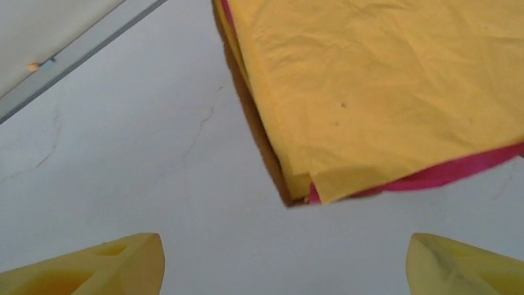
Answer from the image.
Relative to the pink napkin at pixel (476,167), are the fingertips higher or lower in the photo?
lower
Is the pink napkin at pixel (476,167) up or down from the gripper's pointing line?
down
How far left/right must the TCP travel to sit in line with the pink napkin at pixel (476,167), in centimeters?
right: 11.4
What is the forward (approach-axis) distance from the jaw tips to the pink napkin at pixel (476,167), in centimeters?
10.4
